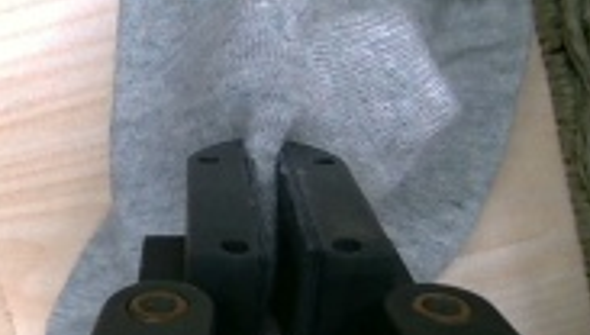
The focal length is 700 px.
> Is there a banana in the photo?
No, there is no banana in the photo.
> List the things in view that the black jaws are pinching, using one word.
fabric
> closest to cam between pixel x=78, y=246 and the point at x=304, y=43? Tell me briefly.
It looks like the point at x=304, y=43 is nearer.
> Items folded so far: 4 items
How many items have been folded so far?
So far, 4 items have been folded.
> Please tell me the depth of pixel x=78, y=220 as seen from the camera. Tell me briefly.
That's 0.171 m.
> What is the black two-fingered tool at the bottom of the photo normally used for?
gripping and holding things
